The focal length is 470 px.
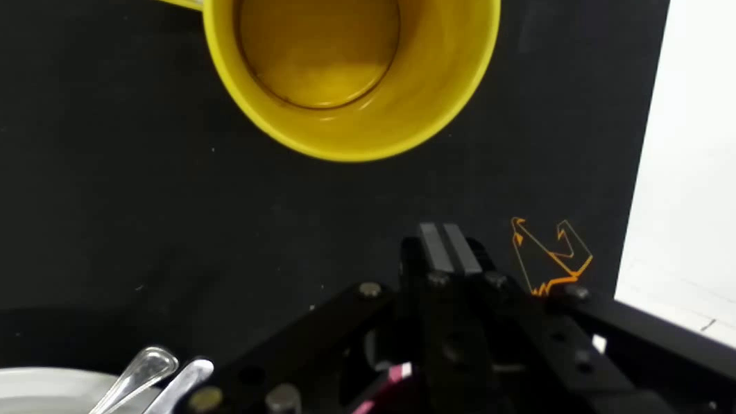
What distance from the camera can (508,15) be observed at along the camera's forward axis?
236 millimetres

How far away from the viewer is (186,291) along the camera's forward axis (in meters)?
0.25

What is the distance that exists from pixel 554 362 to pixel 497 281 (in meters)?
0.04

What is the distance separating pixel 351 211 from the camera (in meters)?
0.26

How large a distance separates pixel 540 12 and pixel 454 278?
0.576 feet

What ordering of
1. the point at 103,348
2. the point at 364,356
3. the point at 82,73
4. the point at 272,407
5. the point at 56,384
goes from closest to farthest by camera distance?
1. the point at 272,407
2. the point at 364,356
3. the point at 82,73
4. the point at 56,384
5. the point at 103,348

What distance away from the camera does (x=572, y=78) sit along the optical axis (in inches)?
10.06

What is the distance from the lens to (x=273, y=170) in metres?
0.24

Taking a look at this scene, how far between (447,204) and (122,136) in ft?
0.56

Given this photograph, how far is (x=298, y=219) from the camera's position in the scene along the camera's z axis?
0.820 feet

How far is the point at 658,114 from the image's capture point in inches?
10.89

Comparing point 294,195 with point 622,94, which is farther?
point 622,94

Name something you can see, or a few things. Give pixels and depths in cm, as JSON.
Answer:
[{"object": "mug", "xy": [325, 39], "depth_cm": 21.5}]

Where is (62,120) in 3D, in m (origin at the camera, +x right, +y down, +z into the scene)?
(-0.138, -0.039, 0.207)

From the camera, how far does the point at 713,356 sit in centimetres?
9.9

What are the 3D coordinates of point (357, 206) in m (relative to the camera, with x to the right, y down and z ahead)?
(-0.006, 0.000, 0.255)

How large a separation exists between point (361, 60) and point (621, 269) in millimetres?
217

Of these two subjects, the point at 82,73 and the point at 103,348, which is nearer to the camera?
the point at 82,73
